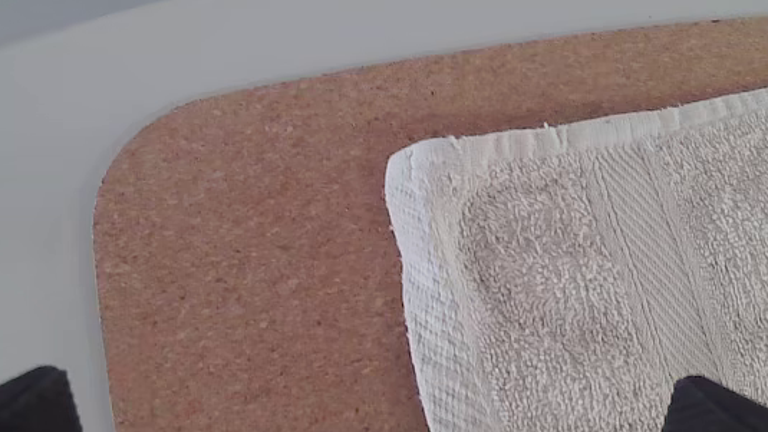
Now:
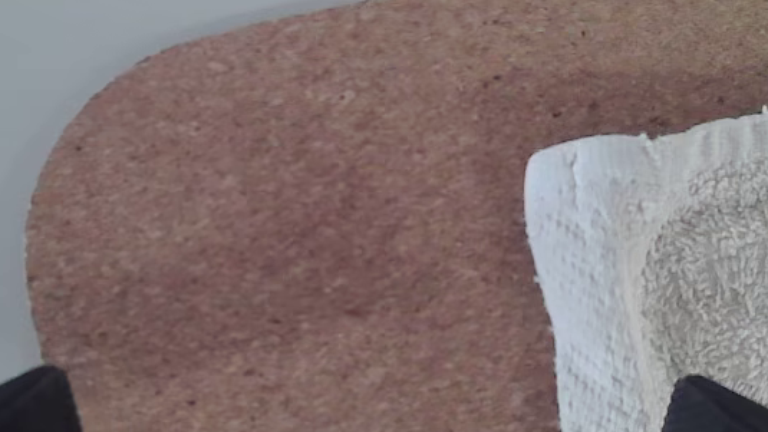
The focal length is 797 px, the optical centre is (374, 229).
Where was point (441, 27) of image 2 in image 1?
[345, 92]
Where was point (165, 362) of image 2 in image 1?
[170, 273]
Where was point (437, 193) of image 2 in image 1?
[335, 181]
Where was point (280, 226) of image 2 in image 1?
[244, 198]
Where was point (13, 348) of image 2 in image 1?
[78, 267]
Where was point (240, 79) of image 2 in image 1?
[229, 119]
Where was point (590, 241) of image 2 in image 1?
[421, 203]
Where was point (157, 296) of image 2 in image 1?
[170, 236]
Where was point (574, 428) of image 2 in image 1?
[412, 315]
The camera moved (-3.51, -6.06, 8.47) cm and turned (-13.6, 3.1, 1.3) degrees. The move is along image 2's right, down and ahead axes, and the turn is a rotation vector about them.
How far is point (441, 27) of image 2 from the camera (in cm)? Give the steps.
In image 1: (345, 92)
Lens distortion: small
Without the rotation = (345, 92) rotated by (13.6, -3.1, -1.3) degrees = (292, -115)
Shift in x = 292 - 441 = -149 px
Pixels from centre = 292 - 374 = -82 px
Depth = (focal length * move right - pixels from centre * move ahead) / shift = (797 * (-3.51) - (-82) * 8.47) / (-149) = (-2797.47 - (-694.54)) / (-149) = -2102.93 / (-149) = 14.1 cm
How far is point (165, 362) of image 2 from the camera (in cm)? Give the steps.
In image 1: (170, 273)
Lens distortion: too large to triangulate
Depth ~ 13.0 cm
